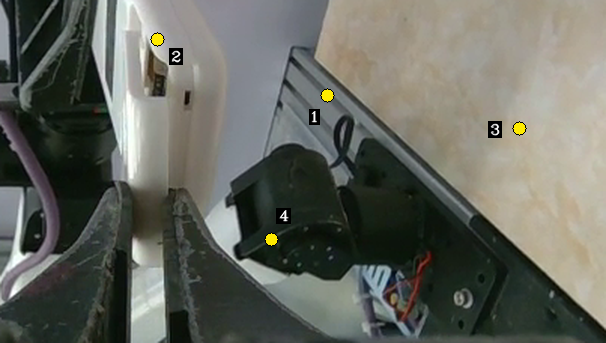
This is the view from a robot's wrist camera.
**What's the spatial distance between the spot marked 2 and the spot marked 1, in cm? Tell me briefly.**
Somewhere around 57.1 cm.

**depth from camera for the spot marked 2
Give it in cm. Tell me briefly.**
Depth: 13.9 cm.

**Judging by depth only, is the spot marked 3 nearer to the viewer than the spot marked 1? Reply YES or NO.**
YES

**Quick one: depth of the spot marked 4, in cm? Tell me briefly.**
Estimated at 46.5 cm.

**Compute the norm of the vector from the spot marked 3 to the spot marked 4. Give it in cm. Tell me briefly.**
About 18.1 cm apart.

